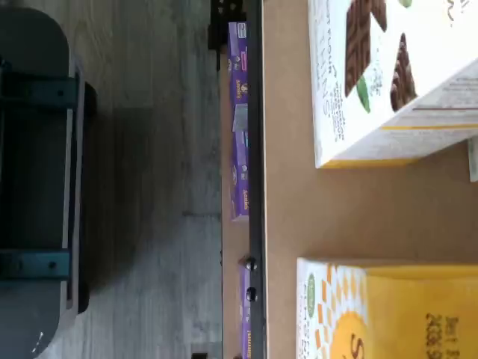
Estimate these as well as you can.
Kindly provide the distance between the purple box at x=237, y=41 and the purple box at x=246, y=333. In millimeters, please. 476 mm
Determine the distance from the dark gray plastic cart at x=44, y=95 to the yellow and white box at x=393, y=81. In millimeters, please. 593 mm
